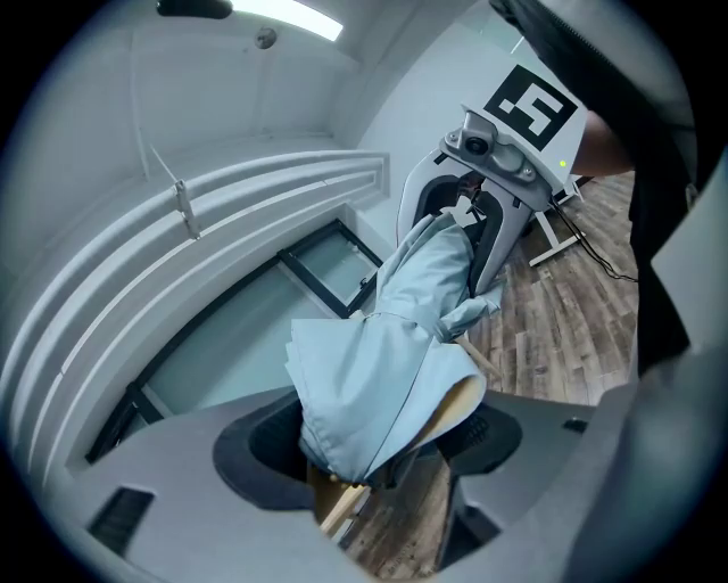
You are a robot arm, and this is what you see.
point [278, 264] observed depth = 64.4 in.
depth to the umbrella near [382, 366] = 3.5 in.
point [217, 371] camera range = 40.4 in.
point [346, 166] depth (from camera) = 68.5 in.
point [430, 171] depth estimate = 5.1 in.
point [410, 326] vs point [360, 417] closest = Point [360, 417].
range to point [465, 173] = 4.8 in.
